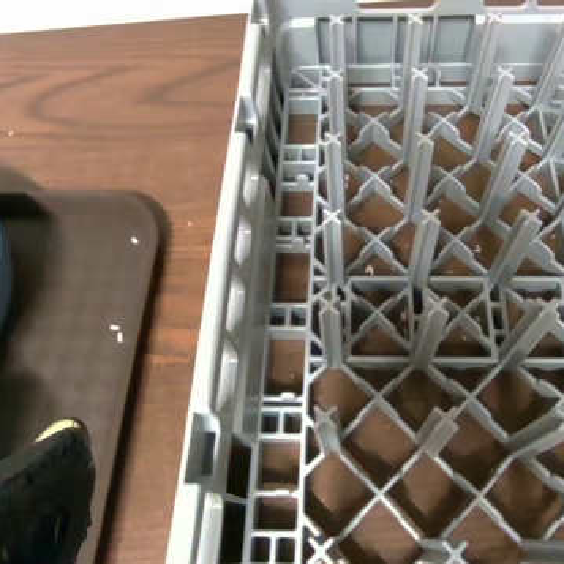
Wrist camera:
What forward distance along the gripper's pointing direction separates the fingertips from the grey rack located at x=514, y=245?
[1] 70cm
[2] 47cm
[3] 21cm
[4] 31cm
[3]

The grey rack, left or right of the fingertips, and how much?
[1] 10cm left
[2] 10cm right
[2]

